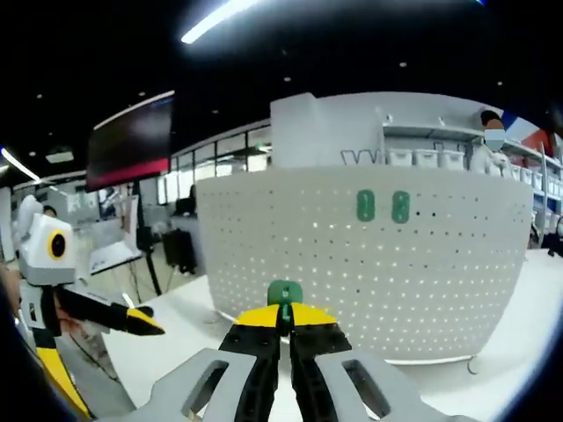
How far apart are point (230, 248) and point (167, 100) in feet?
2.071

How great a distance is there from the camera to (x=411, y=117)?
6.243 feet

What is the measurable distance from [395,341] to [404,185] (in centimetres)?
27.8

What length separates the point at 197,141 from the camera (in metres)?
4.384

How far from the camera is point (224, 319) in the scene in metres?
0.437

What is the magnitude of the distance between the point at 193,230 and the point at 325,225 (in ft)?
8.405

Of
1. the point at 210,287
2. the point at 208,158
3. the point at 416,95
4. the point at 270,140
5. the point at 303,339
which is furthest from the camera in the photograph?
the point at 208,158

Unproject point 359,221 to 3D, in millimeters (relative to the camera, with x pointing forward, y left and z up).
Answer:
(251, -106, -5)

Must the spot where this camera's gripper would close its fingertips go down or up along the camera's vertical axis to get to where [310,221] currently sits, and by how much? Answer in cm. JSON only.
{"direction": "up", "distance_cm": 4.8}

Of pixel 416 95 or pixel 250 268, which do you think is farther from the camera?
pixel 416 95

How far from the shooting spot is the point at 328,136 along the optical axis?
256.9 centimetres

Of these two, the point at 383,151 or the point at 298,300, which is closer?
the point at 298,300

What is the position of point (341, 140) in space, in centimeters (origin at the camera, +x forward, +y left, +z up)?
(248.9, -83.5, 113.9)

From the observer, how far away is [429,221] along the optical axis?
7.92 inches

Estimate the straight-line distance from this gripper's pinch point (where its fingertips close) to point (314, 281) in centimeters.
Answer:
18.6

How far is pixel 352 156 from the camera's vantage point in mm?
2466

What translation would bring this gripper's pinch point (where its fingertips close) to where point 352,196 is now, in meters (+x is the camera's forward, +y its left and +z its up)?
(0.123, -0.084, 0.085)

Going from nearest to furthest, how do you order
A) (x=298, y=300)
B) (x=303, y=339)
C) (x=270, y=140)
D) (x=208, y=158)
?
(x=303, y=339) < (x=298, y=300) < (x=270, y=140) < (x=208, y=158)

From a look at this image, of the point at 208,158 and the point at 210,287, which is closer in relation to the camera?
the point at 210,287

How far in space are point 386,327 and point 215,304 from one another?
431mm

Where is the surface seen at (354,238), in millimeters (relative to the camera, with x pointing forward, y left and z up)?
(259, -101, -31)

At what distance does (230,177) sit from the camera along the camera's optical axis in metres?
0.349

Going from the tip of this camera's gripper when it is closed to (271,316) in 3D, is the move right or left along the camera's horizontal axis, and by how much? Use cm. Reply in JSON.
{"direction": "left", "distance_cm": 1.8}

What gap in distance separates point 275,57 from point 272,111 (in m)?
1.060

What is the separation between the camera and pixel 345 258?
0.270 m

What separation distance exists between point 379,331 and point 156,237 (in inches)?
186.61

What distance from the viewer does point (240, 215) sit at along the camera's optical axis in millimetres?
354
